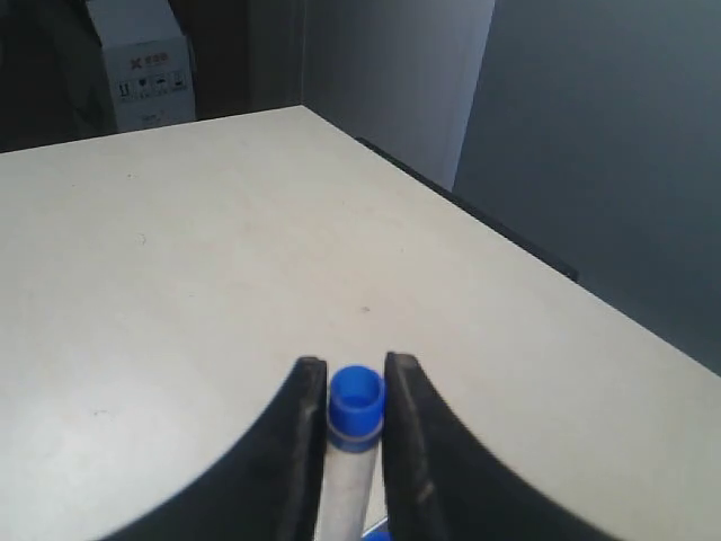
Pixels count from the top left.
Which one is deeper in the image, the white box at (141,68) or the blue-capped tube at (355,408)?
It's the white box.
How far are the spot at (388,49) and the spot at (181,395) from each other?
Roughly 0.930 meters in a straight line.
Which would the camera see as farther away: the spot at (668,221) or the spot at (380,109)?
The spot at (380,109), by depth.
